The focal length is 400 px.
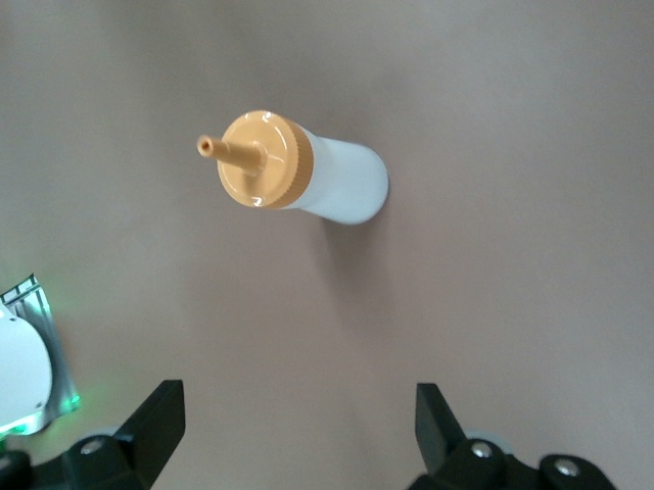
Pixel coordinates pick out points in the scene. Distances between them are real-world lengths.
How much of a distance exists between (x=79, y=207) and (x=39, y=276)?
0.421 feet

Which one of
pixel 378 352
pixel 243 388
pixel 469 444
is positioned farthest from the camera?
pixel 243 388

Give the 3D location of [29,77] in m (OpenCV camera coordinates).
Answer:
(-0.404, -0.229, 0.527)

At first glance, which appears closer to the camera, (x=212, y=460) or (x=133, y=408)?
(x=212, y=460)

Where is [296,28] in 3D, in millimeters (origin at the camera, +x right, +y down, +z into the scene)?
(-31, -208, 373)

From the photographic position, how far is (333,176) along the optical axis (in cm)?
25.4

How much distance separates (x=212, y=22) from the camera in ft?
1.34

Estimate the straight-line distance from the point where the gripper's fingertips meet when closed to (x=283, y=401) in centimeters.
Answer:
26.0

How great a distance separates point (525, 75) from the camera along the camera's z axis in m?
0.30

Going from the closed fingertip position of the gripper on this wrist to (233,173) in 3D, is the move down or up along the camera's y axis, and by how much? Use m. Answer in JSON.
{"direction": "up", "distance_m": 0.100}

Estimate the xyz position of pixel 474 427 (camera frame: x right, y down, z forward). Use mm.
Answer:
(122, 152, 331)

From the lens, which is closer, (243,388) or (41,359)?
(243,388)

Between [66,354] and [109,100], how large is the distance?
34.1 centimetres

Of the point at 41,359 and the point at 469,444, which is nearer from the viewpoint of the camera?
the point at 469,444

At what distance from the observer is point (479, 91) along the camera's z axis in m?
0.32

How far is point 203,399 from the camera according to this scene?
17.42 inches

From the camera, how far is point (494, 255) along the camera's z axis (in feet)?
1.04

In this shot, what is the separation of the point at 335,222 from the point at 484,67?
0.18 metres

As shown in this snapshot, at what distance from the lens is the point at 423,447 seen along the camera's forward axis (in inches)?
5.37

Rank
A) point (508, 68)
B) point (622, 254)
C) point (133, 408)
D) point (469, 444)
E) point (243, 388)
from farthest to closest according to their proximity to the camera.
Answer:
point (133, 408) > point (243, 388) > point (508, 68) > point (622, 254) > point (469, 444)

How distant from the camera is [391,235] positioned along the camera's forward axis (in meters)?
0.35

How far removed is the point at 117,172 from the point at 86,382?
0.28 m

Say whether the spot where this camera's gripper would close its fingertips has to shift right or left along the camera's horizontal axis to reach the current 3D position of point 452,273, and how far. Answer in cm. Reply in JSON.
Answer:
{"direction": "right", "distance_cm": 11.4}

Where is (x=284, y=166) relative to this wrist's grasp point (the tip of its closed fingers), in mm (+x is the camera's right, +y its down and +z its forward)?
(-13, -102, 45)

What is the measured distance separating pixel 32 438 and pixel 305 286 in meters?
0.51

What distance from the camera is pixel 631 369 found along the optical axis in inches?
11.26

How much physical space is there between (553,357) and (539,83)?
212mm
